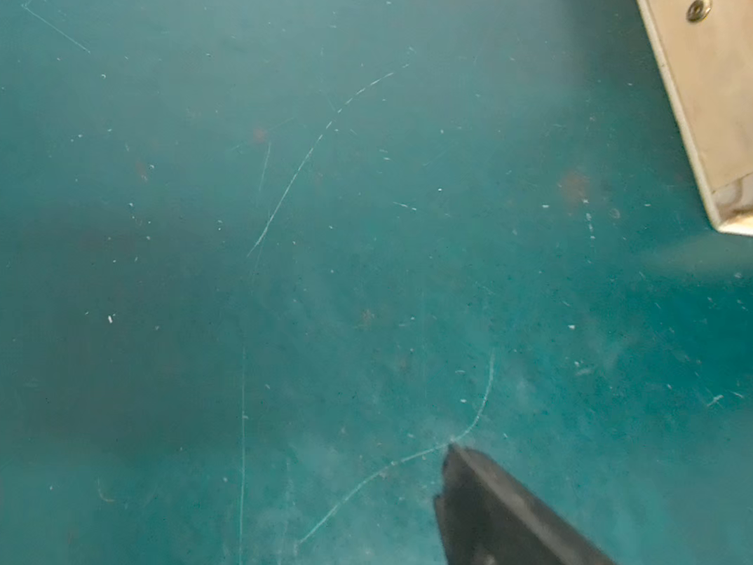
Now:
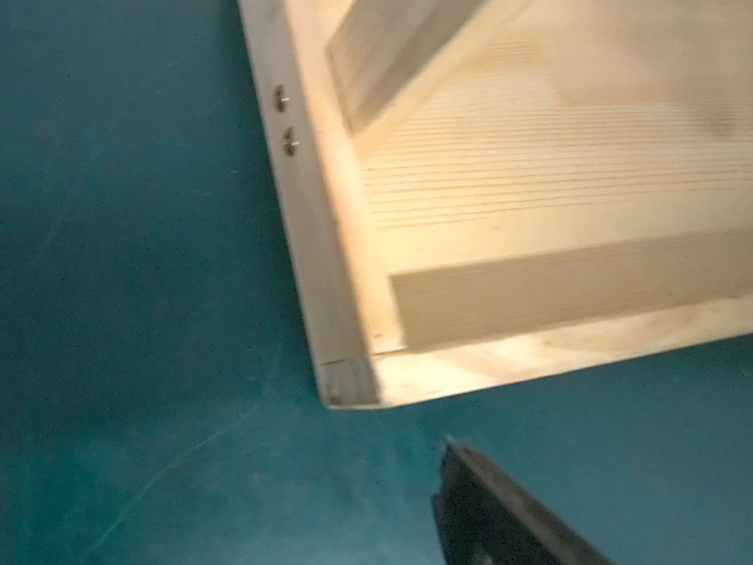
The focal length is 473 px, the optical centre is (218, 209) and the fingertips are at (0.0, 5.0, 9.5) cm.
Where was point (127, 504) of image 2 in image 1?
[337, 502]
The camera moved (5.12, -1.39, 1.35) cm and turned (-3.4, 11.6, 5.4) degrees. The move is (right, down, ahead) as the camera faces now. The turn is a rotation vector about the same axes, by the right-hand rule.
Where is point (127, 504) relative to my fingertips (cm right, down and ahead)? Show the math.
Same point in image 1: (337, 502)
Lens distortion: small
Corrected for the turn = (337, 502) rotated by (3.4, -11.6, -5.4) degrees = (260, 448)
Shift in x = 260 − 127 = 133 px
Pixels from centre = 260 − 218 = 42 px
Depth = (focal length × move right − pixels from centre × move ahead) / shift = (473 × 5.12 − 42 × 1.35) / 133 = (2421.76 − 56.7) / 133 = 2365.06 / 133 = 17.8 cm
Right of the camera ≈ -3.4 cm
Down from the camera ≈ 10.5 cm
Offset = (right, down, depth) − fingertips = (-3.4, 10.5, 17.8) − (0.0, 5.0, 9.5) = (-3.4, 5.5, 8.3) cm
Is that point where the fingertips would close? no
